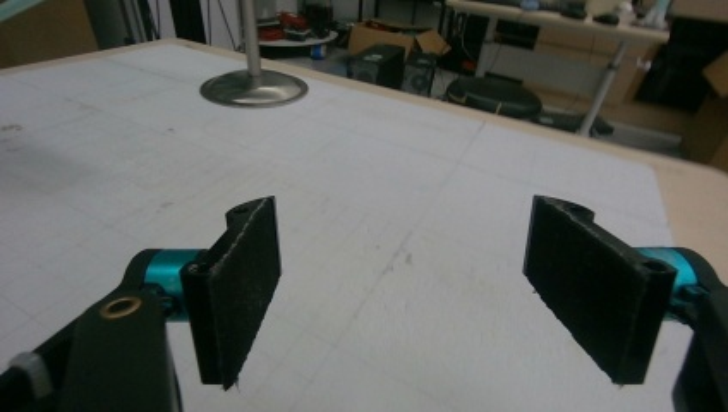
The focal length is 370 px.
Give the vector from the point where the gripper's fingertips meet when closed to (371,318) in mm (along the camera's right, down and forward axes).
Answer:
(-4, 63, 116)

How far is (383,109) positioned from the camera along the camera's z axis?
1.650ft

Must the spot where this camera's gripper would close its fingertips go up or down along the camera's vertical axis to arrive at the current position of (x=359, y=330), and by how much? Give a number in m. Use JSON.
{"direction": "down", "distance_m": 0.068}

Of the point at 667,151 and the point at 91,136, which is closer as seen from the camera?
the point at 91,136

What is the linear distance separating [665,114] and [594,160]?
92.20 inches

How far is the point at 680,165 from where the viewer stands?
17.27 inches

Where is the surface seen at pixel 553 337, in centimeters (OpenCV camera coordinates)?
(11.6, 8.1, 22.8)

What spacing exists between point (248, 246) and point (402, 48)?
212.7cm

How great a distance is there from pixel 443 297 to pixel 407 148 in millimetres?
209

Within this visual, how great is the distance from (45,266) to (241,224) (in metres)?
0.24

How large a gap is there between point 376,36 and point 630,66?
1.58 metres

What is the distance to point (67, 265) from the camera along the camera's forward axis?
9.60 inches

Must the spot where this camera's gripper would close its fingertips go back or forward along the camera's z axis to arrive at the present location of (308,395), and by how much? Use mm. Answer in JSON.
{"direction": "forward", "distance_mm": 76}

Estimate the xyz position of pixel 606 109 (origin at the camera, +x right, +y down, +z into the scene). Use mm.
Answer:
(1500, -595, 2290)

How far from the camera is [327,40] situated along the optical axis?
3079mm

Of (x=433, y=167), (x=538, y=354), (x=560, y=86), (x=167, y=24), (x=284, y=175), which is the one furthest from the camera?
(x=560, y=86)

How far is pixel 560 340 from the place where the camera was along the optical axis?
22.6cm

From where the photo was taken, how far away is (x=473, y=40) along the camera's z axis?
110.44 inches

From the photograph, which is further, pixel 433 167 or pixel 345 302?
pixel 433 167

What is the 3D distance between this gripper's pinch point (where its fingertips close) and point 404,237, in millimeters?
182

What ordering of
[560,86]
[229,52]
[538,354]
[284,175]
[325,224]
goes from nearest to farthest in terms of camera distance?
[538,354] < [325,224] < [284,175] < [229,52] < [560,86]

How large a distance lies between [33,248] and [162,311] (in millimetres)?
274

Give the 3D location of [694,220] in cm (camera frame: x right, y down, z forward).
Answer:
(30.8, 1.4, 34.6)

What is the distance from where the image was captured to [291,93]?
1.679 ft

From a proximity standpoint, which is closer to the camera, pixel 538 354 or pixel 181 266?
pixel 181 266

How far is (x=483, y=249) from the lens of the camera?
287mm

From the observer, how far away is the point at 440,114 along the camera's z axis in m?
0.50
